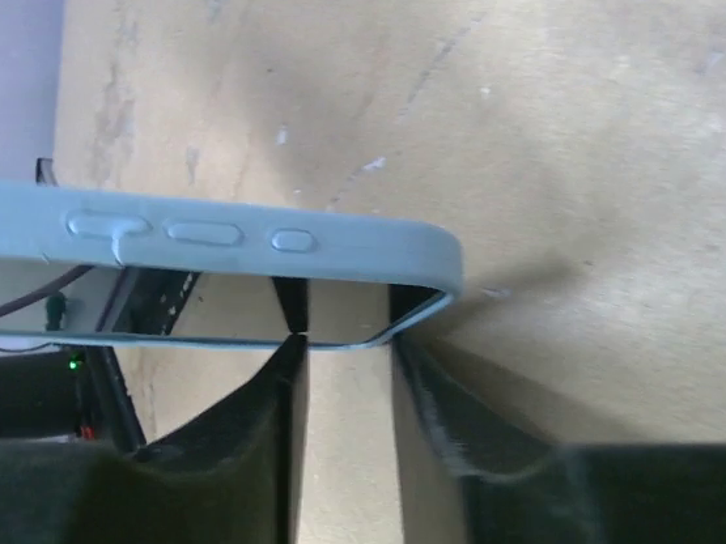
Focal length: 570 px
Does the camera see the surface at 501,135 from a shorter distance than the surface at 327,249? No
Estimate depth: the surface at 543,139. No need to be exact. Around 5in
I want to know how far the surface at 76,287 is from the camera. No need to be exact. Around 4in
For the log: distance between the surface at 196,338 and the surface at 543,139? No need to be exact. Around 3in
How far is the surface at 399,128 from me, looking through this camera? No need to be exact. Around 6in
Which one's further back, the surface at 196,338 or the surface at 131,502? The surface at 196,338
